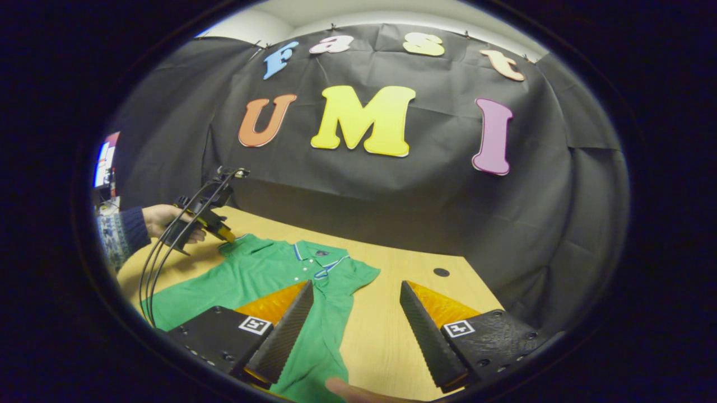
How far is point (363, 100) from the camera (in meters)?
0.544

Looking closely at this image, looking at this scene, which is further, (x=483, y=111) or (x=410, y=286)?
(x=483, y=111)

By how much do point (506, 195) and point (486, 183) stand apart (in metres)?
0.100

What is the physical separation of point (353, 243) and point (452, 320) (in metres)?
0.550

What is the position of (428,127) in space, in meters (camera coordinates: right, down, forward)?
(0.222, -0.291, 0.507)

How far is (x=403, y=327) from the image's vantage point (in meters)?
0.262

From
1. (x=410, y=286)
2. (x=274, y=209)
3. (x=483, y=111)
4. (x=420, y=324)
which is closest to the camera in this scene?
(x=420, y=324)

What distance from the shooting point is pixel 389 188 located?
56.1 cm

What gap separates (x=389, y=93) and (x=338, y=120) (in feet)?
0.716

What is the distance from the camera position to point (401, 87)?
506 millimetres

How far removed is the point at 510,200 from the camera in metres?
0.477

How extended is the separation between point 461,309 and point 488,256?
2.061 ft

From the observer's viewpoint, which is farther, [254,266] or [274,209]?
[274,209]

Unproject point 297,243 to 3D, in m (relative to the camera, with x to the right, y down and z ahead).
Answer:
(-0.194, 0.129, 0.518)

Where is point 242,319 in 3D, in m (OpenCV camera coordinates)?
(-0.062, 0.068, 0.060)

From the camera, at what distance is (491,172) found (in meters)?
0.466

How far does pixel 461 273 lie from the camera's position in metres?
0.450

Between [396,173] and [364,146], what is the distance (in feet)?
0.476

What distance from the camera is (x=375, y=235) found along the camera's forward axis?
2.060 feet

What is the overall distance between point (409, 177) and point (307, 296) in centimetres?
49.6

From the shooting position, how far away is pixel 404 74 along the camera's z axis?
1.633 feet

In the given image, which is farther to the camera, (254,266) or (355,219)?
(355,219)

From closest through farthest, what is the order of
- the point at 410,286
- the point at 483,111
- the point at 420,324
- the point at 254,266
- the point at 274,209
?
the point at 420,324, the point at 410,286, the point at 254,266, the point at 483,111, the point at 274,209
